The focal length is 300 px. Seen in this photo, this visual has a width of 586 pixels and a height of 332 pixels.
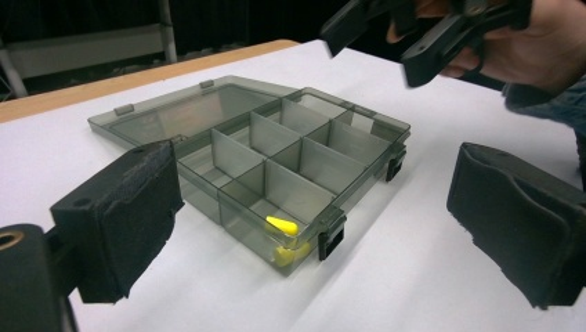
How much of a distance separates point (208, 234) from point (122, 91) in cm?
27.8

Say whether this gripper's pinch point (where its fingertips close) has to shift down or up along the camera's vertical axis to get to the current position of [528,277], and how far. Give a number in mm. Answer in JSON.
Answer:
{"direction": "down", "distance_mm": 23}

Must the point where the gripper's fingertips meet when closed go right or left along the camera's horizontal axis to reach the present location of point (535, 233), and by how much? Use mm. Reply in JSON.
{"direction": "right", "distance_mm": 42}

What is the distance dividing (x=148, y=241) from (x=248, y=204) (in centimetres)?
16.4

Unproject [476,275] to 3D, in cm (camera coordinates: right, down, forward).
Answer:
(13.1, 7.9, 21.3)

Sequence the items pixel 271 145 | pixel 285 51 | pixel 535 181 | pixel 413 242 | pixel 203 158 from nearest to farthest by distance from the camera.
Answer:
pixel 535 181 < pixel 413 242 < pixel 203 158 < pixel 271 145 < pixel 285 51

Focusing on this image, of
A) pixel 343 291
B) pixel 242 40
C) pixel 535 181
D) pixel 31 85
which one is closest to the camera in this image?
pixel 535 181

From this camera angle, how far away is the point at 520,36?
8.55 inches

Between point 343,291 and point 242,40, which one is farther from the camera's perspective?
point 242,40

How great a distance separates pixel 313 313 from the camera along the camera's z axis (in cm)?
18.1

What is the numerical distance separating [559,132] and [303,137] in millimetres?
401

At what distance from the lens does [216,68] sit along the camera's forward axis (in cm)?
49.3

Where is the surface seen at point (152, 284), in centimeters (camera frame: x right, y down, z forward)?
(-8.8, 7.4, 18.7)

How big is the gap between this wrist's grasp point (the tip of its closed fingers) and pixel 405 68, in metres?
0.10

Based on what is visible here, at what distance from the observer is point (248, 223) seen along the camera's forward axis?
0.19 metres

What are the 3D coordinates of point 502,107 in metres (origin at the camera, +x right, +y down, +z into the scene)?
(0.331, -0.094, 0.471)

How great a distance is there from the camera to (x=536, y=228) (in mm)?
64

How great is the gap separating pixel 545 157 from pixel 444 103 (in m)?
0.15

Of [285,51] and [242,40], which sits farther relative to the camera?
[242,40]

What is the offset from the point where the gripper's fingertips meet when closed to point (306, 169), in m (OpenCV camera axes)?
(0.002, 0.001, 0.164)

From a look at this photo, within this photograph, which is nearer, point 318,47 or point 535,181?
point 535,181

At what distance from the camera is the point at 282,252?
188 mm

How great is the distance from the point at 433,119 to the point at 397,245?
9.86 inches

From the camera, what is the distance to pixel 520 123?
43.0cm

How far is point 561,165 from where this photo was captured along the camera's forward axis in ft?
1.15

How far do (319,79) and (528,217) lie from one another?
1.490 ft

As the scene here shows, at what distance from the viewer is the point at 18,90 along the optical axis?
49.78 inches
